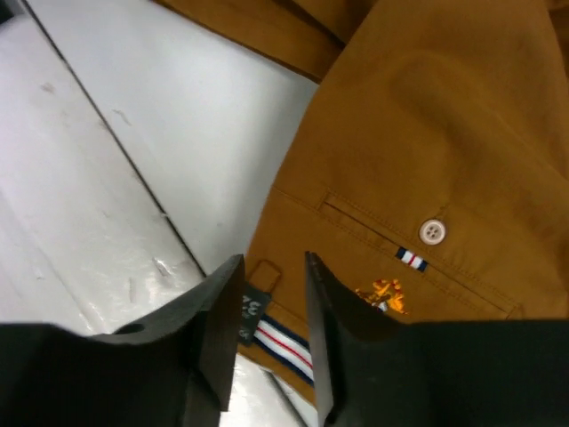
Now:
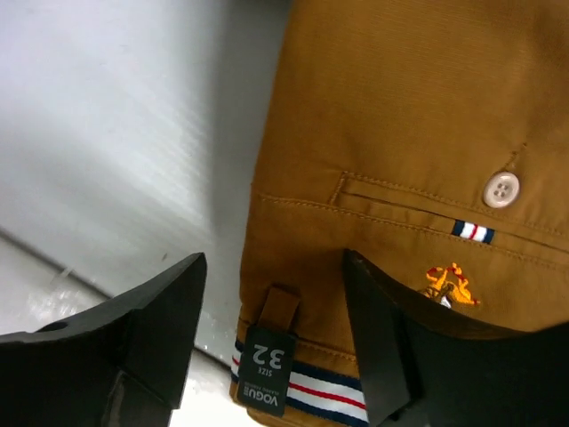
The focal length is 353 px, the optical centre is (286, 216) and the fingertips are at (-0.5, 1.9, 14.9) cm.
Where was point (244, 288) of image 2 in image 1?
[248, 254]
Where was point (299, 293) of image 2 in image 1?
[280, 269]
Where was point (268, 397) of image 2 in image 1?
[242, 332]
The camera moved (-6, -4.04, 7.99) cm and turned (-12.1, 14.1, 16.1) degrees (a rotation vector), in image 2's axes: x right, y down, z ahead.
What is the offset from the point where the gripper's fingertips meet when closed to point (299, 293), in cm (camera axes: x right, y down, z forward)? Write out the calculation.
Same point in image 1: (280, 269)
Lens distortion: small
With the camera's turn undone = (280, 269) rotated by (12.1, -14.1, -16.1) degrees = (197, 207)
Shift in x = 197 − 299 = -102 px
Pixels from centre = 197 − 286 = -89 px
Depth = (focal length × move right − pixels from centre × move ahead) / shift = (353 × (-6) − (-89) × 7.99) / (-102) = (-2118 − (-711.11)) / (-102) = -1406.89 / (-102) = 13.8 cm
Right of the camera = (x − centre x) × depth / focal length = (299 − 286) × 13.8 / 353 = 0.5 cm
Down from the camera = (y − centre y) × depth / focal length = (293 − 216) × 13.8 / 353 = 3.0 cm
From the fingertips = (right, down, depth) − fingertips = (0.5, 3.0, 13.8) − (-0.5, 1.9, 14.9) = (1.0, 1.1, -1.1) cm
Is that point where the fingertips would close? yes
